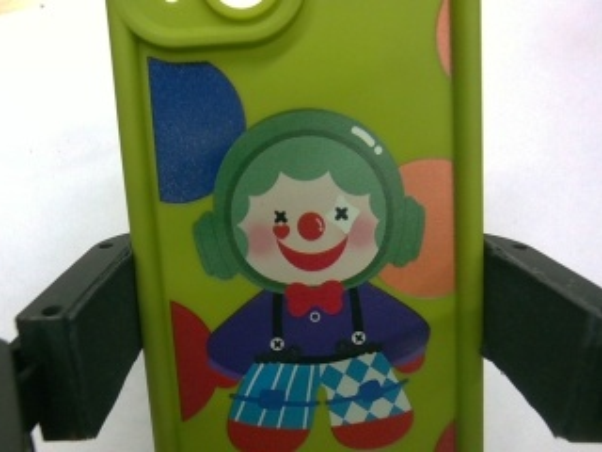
Q1. Can you tell how far the surface at (475, 64) is from the camera, in metres? Round it.
A1. The camera is 0.08 meters from the surface at (475, 64).

Q2. Can you tell how far the surface at (15, 258) is from the camera, in metres? Round it.
A2. The camera is 0.16 meters from the surface at (15, 258).

Q3. Can you tell how far the surface at (17, 166) is from the camera, in metres? Round it.
A3. The camera is 0.19 meters from the surface at (17, 166).

Q4. Can you tell how far the surface at (399, 166) is from the camera, in metres? Round it.
A4. The camera is 0.08 meters from the surface at (399, 166).

